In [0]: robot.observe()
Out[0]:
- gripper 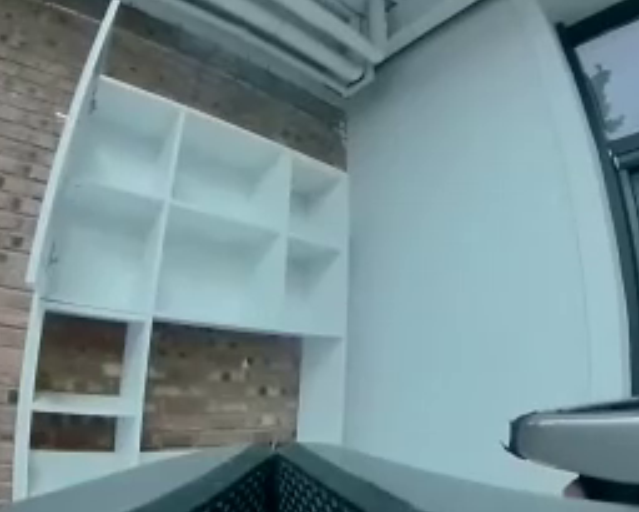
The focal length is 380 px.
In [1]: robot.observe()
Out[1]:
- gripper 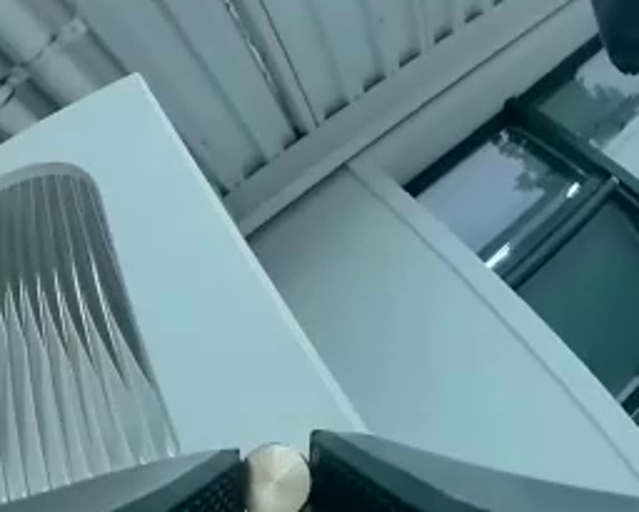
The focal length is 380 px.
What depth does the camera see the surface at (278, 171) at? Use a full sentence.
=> The z-distance from the camera to the surface at (278, 171) is 1706 mm.
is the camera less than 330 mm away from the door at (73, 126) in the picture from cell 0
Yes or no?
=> No
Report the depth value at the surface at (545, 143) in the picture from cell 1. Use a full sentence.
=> The camera depth at the surface at (545, 143) in the picture from cell 1 is 1855 mm.
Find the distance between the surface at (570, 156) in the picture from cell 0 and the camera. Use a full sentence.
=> The camera sees the surface at (570, 156) in the picture from cell 0 at a depth of 1126 mm.
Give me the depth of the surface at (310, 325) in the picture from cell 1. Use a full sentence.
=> Measured from the camera, the surface at (310, 325) in the picture from cell 1 is 1440 mm away.
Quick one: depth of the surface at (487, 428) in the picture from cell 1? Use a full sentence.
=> The camera depth at the surface at (487, 428) in the picture from cell 1 is 1107 mm.
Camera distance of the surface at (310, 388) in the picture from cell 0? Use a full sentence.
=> The range from the camera to the surface at (310, 388) in the picture from cell 0 is 1416 mm.
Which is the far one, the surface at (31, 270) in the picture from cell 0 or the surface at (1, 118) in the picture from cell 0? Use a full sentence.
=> Of the surface at (31, 270) in the picture from cell 0 and the surface at (1, 118) in the picture from cell 0, the one with the larger depth is the surface at (1, 118) in the picture from cell 0.
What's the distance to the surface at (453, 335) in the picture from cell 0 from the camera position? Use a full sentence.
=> Looking through the camera, the surface at (453, 335) in the picture from cell 0 is about 1342 mm away.
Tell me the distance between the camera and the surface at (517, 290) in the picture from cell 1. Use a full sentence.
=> The camera depth at the surface at (517, 290) in the picture from cell 1 is 1575 mm.
